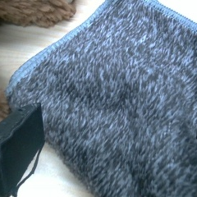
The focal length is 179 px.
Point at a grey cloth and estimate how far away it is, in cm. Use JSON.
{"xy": [144, 102], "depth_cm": 11.9}
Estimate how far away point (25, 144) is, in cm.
7.1
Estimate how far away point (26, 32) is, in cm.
16.2
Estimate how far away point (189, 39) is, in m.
0.137
